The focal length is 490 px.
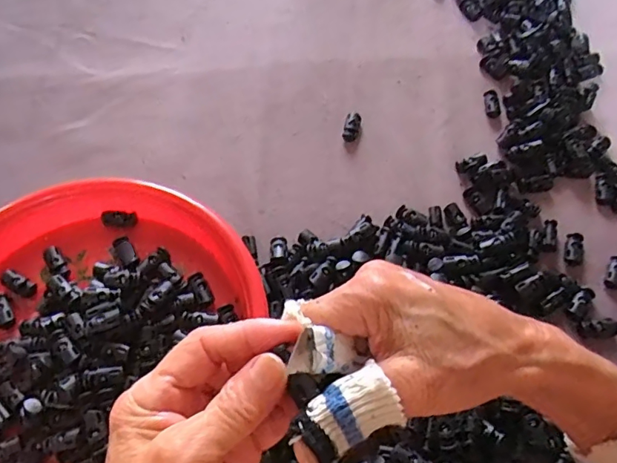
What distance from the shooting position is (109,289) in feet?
1.194

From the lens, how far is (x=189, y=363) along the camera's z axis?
0.674 feet

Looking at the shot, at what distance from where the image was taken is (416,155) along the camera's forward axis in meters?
0.449

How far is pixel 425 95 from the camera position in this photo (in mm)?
478

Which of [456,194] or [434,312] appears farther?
[456,194]

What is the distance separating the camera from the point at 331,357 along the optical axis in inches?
8.20

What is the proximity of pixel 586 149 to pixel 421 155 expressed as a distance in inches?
5.80

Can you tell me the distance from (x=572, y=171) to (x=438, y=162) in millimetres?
117

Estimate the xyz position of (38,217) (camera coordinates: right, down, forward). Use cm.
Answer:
(-21.6, -1.1, 39.2)

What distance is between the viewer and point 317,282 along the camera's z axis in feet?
1.215

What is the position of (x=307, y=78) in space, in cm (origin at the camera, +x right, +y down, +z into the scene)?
(-0.1, -15.1, 48.1)

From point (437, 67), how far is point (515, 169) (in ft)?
0.443

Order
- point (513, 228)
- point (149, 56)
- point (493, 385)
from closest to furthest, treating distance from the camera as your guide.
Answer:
point (493, 385) < point (513, 228) < point (149, 56)

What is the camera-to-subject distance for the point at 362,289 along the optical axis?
0.693 feet

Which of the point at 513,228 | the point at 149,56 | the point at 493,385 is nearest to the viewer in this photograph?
the point at 493,385

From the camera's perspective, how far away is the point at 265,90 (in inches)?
18.65

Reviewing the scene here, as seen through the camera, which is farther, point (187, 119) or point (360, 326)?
point (187, 119)

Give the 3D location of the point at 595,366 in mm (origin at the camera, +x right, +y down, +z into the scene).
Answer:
(123, 58, 210)

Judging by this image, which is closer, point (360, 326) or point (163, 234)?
point (360, 326)

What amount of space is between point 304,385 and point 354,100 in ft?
1.102

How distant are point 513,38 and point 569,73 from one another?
6.4 cm

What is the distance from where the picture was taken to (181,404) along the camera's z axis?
0.204 m

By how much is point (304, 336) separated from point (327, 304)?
0.063 ft
